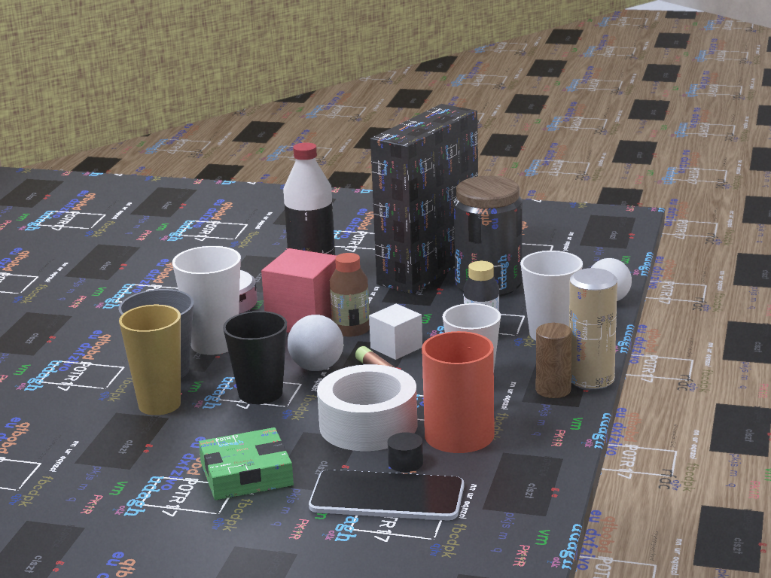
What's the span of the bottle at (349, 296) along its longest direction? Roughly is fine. 0.1 metres
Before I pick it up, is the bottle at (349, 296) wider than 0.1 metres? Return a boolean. false
